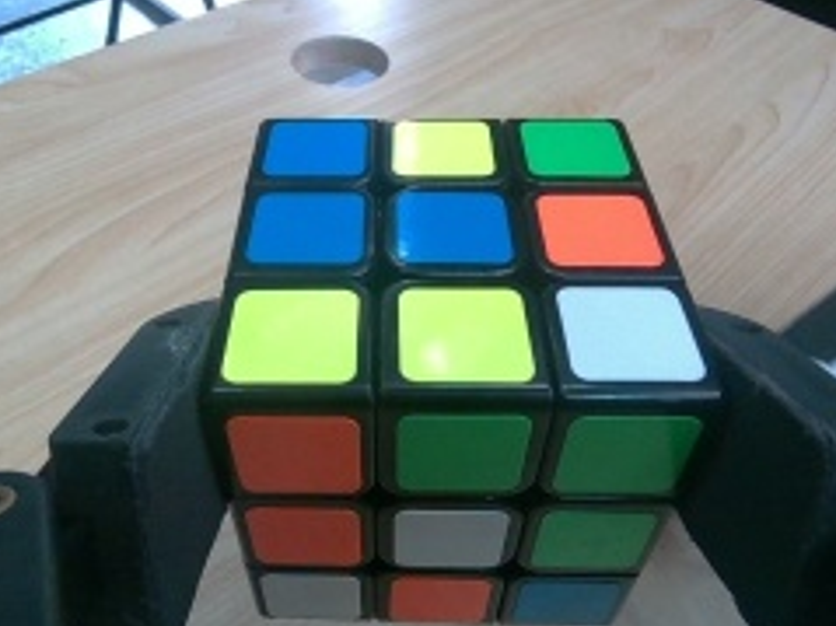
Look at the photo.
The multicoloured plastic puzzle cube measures 5.0 cm across.
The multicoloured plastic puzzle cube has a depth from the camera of 7.3 cm.
